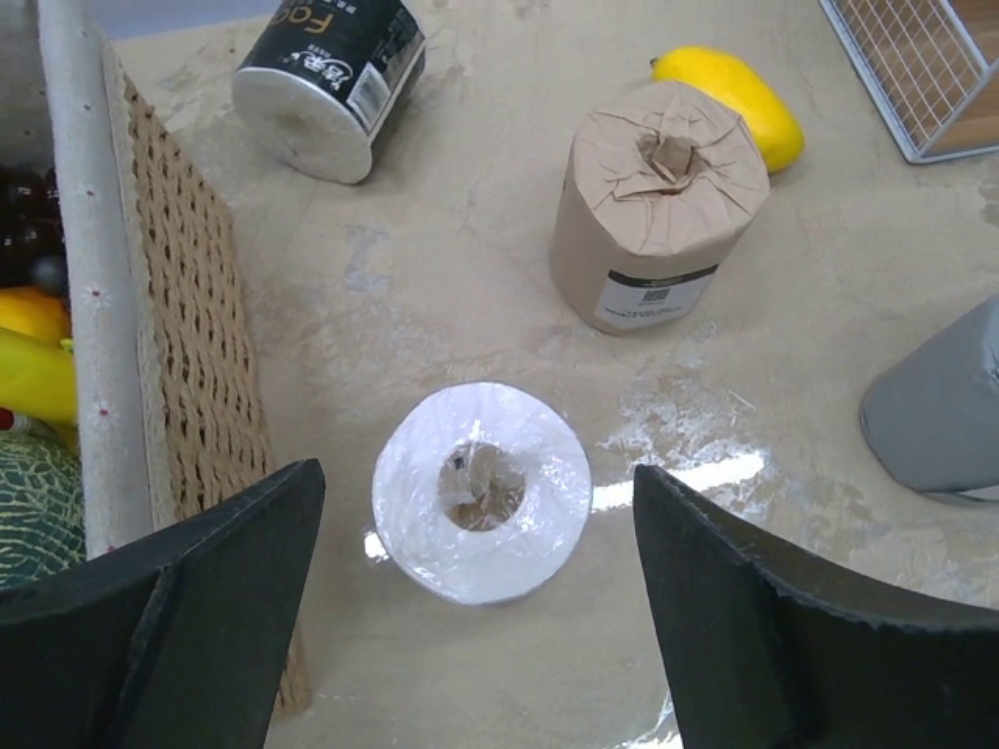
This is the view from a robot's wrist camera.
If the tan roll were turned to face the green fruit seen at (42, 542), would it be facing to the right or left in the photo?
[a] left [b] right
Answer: a
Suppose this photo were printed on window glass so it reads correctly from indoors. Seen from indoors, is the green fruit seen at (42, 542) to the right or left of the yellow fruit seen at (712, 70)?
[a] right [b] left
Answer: b
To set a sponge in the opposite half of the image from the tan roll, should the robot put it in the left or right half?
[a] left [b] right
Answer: a
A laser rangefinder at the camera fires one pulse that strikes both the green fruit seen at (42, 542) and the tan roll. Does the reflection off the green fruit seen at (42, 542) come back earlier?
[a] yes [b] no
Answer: a
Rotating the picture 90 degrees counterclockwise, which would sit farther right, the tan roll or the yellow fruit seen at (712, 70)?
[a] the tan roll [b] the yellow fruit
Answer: a
